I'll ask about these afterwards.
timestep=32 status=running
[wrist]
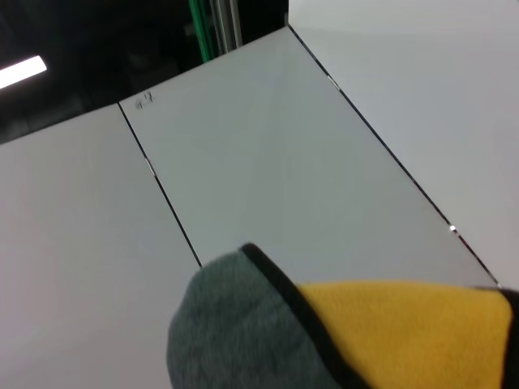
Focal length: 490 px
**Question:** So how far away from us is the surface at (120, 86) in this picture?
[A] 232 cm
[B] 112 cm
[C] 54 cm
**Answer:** A

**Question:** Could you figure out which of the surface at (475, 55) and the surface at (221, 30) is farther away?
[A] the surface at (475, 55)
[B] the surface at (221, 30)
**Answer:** B

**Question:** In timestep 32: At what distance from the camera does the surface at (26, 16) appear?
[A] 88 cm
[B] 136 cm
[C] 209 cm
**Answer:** C

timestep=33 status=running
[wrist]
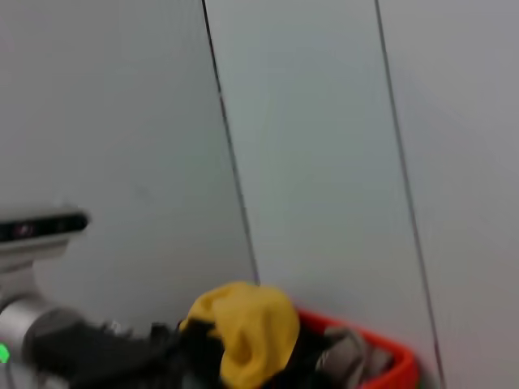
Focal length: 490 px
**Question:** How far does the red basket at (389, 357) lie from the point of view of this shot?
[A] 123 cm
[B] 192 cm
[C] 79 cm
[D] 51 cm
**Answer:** D

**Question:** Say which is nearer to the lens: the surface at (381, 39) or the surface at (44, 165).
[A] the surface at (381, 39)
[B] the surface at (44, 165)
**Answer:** A

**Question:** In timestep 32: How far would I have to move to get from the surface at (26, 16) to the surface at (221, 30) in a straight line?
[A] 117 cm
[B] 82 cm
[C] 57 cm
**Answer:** B

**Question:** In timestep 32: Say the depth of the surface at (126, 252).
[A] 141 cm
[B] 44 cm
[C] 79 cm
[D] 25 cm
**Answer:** C

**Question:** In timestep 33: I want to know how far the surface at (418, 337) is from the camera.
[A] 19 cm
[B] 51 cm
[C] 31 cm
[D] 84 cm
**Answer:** B

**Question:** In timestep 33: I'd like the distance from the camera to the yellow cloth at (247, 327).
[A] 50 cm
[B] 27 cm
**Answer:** A

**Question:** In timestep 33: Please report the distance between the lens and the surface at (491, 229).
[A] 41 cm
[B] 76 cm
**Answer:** A

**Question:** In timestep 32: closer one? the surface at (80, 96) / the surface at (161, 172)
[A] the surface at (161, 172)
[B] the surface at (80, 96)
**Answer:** A

